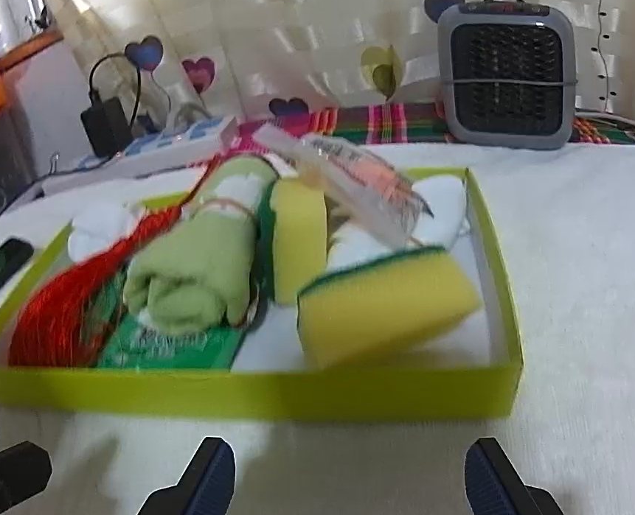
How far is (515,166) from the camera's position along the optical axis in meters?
0.320

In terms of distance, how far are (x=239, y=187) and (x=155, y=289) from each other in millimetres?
67

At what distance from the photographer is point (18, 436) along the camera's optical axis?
7.42 inches

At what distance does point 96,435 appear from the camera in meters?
0.182

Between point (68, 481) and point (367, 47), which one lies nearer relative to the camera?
point (68, 481)

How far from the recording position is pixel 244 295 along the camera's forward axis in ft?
0.616

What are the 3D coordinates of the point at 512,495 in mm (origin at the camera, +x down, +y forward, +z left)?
(48, 77, -40)

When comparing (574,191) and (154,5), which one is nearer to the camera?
(574,191)

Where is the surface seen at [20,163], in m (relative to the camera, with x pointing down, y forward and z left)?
(-0.164, 0.588, 0.460)

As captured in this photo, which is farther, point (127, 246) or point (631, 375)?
point (127, 246)

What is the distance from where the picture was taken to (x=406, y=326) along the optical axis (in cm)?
14.1

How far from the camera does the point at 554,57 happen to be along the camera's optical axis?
30.6 centimetres

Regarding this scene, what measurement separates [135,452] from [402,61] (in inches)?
18.03

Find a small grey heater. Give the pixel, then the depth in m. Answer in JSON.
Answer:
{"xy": [507, 76], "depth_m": 0.334}

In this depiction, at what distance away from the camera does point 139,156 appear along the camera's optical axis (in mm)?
468

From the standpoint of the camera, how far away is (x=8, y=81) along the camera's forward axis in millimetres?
533

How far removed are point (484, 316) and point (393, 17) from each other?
15.04 inches

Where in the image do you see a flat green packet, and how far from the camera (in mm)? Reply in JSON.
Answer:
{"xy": [171, 347], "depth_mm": 190}

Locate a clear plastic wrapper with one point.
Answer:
(357, 184)

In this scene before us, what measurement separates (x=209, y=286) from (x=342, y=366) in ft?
0.217
